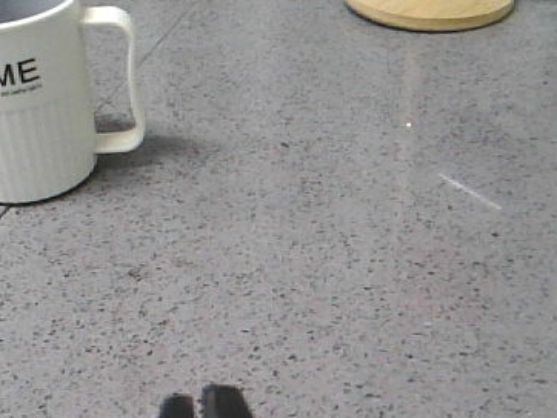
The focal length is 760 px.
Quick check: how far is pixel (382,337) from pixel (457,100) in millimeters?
213
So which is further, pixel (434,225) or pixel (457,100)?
pixel (457,100)
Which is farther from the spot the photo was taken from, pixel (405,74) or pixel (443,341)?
pixel (405,74)
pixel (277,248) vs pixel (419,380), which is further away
pixel (277,248)
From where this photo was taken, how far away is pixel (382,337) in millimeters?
312
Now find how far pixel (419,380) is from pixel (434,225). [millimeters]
100
